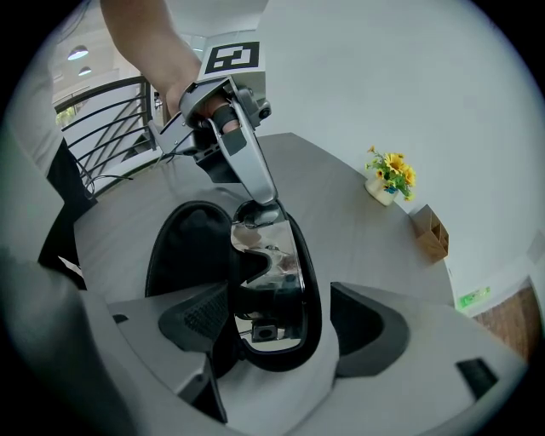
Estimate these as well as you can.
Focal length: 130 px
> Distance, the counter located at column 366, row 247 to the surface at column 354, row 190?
around 9.0 inches
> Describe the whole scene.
A wide fisheye view shows a grey table with a shiny, reflective pair of glasses and a black case between the gripper's jaws. A person's arm reaches in from the top with another gripper that has a black-and-white square marker on it. Yellow flowers in a white pot and a small brown box sit near the edge of the table, with a white wall behind and a dark railing on the left.
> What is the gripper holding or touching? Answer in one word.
Glasses
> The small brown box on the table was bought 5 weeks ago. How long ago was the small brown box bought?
The small brown box was bought 5 weeks ago.
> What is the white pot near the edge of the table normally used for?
It is normally used for holding flowers or a plant.
